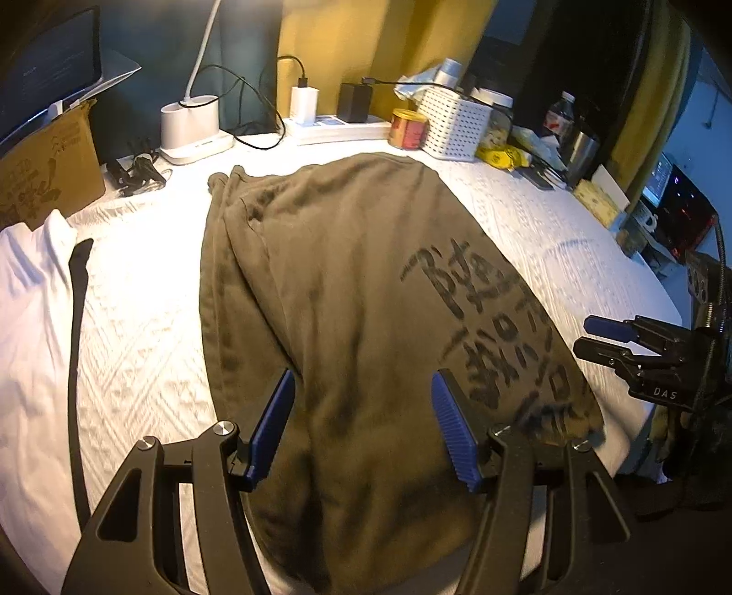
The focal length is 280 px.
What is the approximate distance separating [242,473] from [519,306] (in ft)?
0.739

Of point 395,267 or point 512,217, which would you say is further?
point 512,217

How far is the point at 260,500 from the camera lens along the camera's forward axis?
9.9 cm

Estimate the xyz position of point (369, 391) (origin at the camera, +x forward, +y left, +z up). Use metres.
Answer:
(0.139, -0.003, -0.046)

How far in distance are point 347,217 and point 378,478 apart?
19.3 cm

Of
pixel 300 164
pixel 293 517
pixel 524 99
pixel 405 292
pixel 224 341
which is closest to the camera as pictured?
pixel 293 517

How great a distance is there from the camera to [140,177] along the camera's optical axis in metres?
0.230

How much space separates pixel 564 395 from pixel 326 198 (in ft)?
0.851

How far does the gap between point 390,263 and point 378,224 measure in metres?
0.046

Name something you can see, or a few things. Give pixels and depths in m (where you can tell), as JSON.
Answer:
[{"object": "white cloth", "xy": [32, 311]}, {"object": "olive garment", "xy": [347, 293], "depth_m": 0.181}, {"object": "power strip", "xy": [338, 130], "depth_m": 0.368}]

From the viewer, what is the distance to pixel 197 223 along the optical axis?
21.5 cm

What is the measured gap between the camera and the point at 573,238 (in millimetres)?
349

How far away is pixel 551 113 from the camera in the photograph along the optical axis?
46.2 centimetres

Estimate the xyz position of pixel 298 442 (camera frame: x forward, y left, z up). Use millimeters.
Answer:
(122, 32, -68)

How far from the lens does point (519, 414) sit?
14.8cm

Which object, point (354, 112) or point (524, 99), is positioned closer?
point (354, 112)

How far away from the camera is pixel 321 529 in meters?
0.097

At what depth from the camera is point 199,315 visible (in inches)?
6.34
